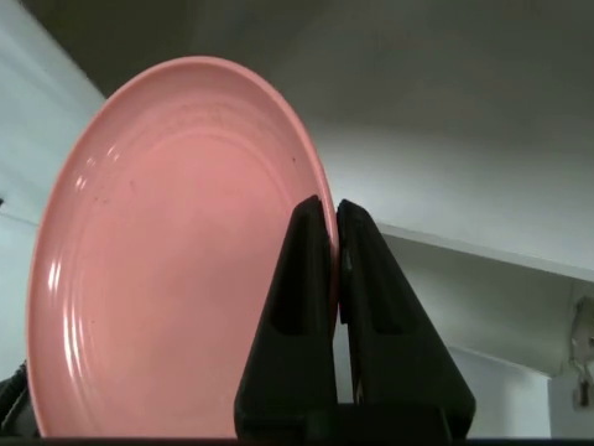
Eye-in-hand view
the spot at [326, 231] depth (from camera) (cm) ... 10.7
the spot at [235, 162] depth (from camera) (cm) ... 14.9
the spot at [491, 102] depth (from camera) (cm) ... 28.5
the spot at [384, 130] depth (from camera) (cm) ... 30.3
